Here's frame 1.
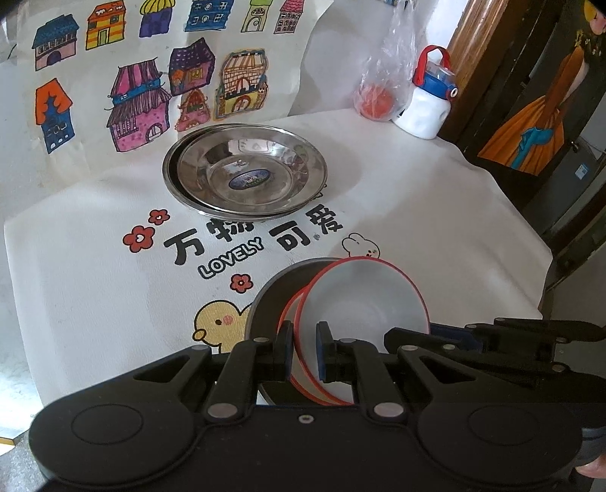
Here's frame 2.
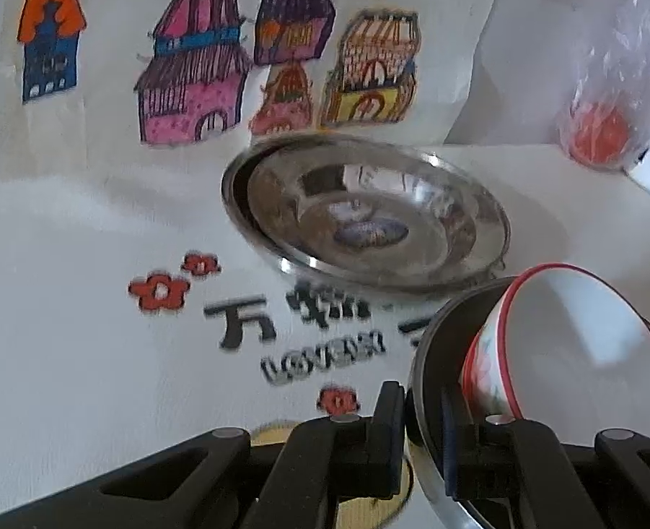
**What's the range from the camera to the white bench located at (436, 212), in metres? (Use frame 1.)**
Maybe 0.363 m.

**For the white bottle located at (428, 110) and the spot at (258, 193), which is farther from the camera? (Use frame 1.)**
The white bottle located at (428, 110) sits farther back.

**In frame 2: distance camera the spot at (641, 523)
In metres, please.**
0.061 m or so.

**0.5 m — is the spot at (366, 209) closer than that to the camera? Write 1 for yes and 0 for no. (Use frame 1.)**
1

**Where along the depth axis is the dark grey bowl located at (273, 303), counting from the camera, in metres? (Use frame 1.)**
Looks like 0.169 m.

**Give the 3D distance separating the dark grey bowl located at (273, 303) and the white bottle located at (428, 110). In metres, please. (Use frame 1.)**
roughly 0.482 m

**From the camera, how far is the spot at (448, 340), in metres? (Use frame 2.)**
It's 0.160 m away.

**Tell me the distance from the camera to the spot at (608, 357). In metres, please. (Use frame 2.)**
Around 0.175 m.

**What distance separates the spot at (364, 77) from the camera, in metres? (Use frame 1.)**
Roughly 0.425 m.

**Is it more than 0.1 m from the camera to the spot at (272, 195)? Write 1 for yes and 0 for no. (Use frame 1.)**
1

